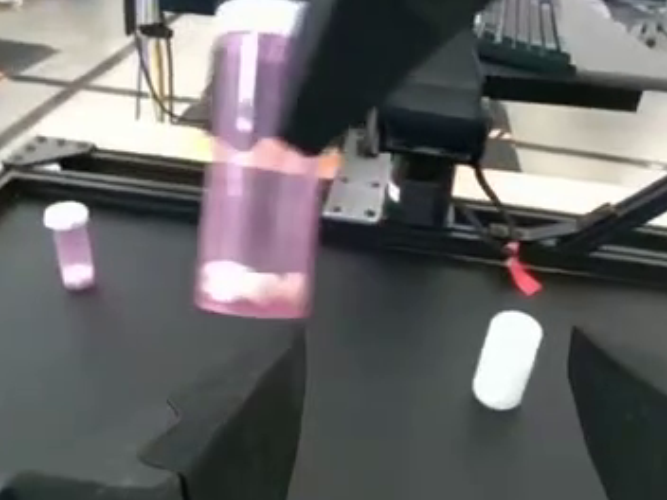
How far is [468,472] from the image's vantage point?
1.174ft

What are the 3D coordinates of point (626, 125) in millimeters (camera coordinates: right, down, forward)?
(1484, -629, 2978)

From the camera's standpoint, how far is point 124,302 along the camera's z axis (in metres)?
0.461

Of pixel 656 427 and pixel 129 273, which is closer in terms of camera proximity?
pixel 656 427

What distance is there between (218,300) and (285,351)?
0.039 m

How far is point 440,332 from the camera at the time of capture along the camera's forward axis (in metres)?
0.455

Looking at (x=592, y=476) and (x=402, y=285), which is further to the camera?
(x=402, y=285)

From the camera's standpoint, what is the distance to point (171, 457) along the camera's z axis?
0.205ft

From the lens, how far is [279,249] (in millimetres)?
126

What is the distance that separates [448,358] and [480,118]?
183 mm

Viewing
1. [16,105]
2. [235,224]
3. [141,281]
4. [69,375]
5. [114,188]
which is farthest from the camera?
[16,105]

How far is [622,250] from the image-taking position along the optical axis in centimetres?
53.1

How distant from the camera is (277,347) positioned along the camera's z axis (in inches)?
3.71

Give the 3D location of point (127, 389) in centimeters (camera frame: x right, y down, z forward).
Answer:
(-12.8, 8.7, 39.6)

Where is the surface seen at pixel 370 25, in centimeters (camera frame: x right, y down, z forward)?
(0.7, -4.3, 11.7)

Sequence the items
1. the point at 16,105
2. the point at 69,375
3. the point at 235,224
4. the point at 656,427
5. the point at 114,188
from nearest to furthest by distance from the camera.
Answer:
the point at 656,427, the point at 235,224, the point at 69,375, the point at 114,188, the point at 16,105

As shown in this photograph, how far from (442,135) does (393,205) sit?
0.319 feet

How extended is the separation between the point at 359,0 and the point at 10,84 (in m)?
3.045

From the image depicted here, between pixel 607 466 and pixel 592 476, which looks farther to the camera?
pixel 592 476

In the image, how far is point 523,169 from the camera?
8.229 feet

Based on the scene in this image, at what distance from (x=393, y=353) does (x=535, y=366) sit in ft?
0.337

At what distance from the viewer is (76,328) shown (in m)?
0.436

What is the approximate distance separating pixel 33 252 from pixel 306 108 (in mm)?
448
